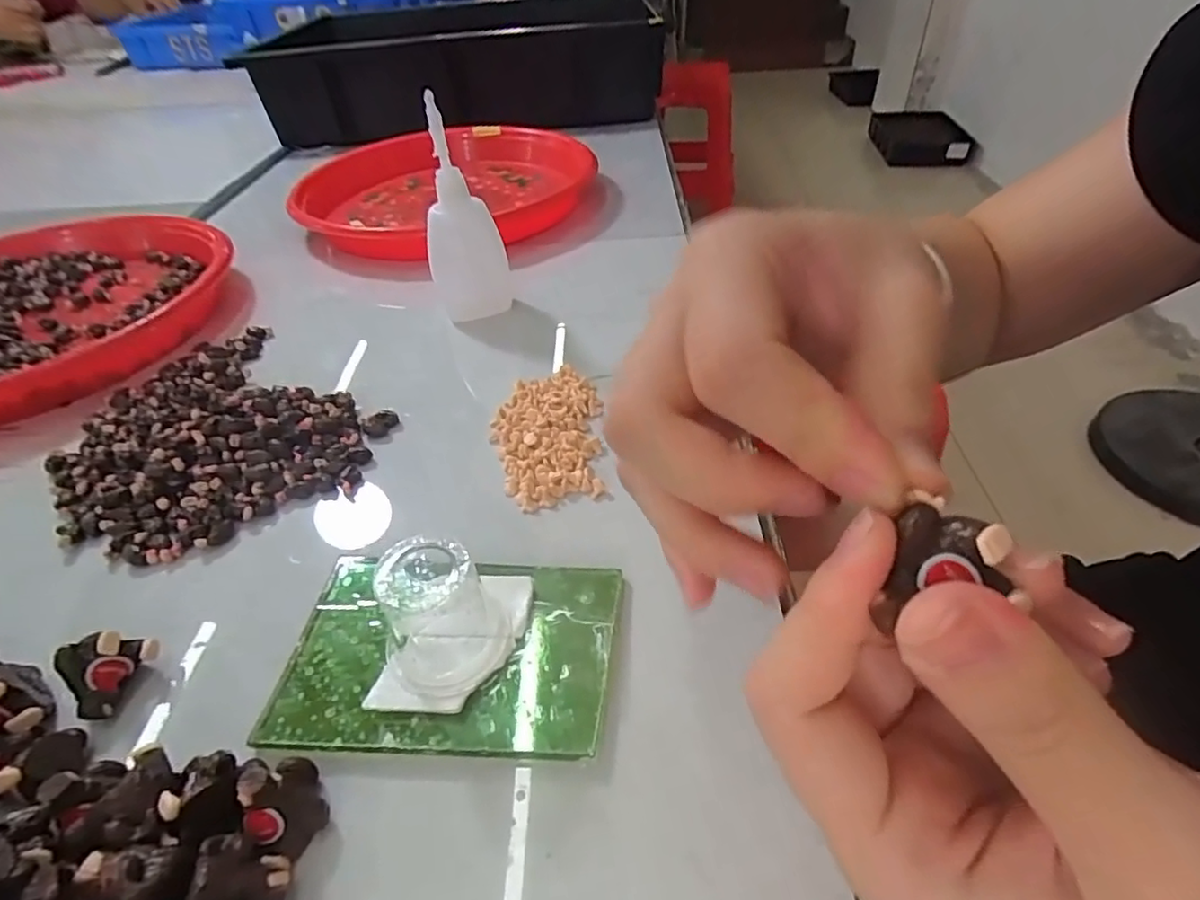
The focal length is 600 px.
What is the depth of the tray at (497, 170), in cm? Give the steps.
Opposite edges: (290, 217), (597, 159)
True span ~ 25.8 cm
Span in pixels = sqrt((597 - 290)**2 + (217 - 159)**2) = 312 px
Depth = focal length * true span / span in pixels = 600 * 25.8 / 312 = 49.6 cm
